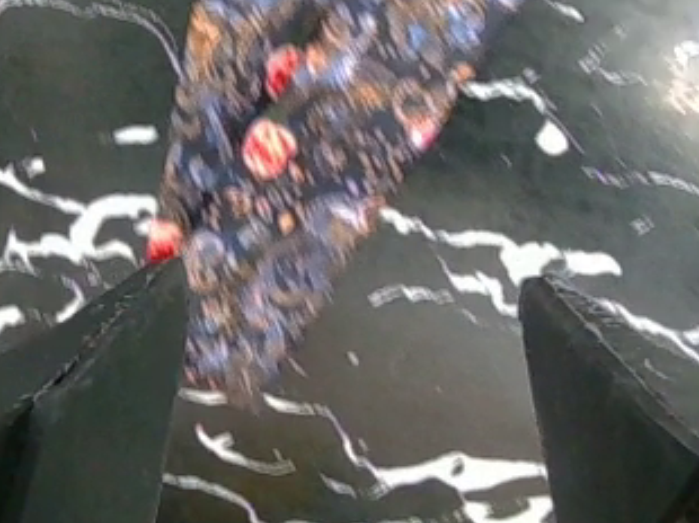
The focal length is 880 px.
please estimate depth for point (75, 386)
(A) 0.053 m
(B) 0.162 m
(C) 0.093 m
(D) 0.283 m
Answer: C
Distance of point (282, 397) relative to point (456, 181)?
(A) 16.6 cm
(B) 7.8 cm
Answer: B
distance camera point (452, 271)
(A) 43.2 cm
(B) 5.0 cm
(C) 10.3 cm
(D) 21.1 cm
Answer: D
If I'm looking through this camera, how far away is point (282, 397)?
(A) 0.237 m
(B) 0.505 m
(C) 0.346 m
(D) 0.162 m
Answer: A
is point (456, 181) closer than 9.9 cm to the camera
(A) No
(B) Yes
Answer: A
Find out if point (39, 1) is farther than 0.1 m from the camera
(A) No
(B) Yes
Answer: B
